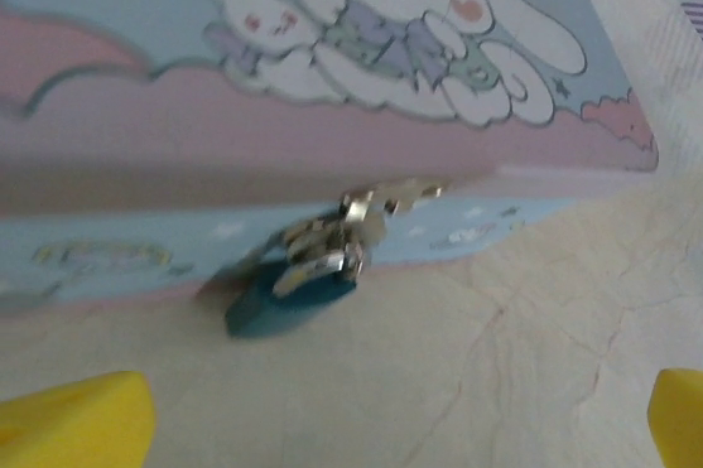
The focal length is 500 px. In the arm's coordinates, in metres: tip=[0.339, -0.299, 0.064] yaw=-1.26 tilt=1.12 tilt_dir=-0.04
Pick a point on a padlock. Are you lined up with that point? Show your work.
Padlock: at (284, 300)
Spot straight below the gripper: (298, 428)
Offset right in the picture ≈ -0.018 m
Offset up in the picture ≈ 0.022 m
Picture right, in the arm's axes = (cos(yaw), sin(yaw)) = (cos(-1.26), sin(-1.26)) = (0.306, -0.952)
Picture up, in the arm's axes = (-sin(yaw), cos(yaw)) = (0.952, 0.306)
Move = offset right · picture right + offset up · picture up = -0.018 · (0.306, -0.952) + 0.022 · (0.952, 0.306) = (0.015, 0.024) m
Target = tip + move = (0.339, -0.299) + (0.015, 0.024) = (0.354, -0.275) m
Distance to move = √(0.015² + 0.024²) = 0.028 m
Lined up (within 0.02 m)? 0.028 ≥ 0.02, so no
